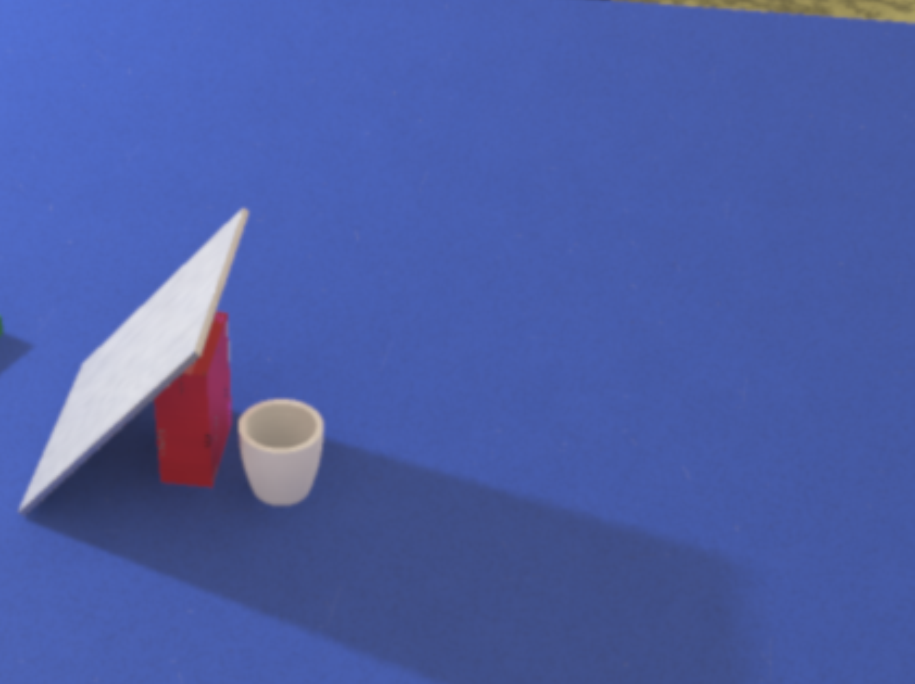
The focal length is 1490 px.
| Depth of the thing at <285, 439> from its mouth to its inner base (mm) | 40 millimetres |
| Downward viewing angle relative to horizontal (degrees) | 35° |
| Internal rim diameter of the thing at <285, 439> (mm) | 41 millimetres |
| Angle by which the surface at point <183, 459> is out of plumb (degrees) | 0° |
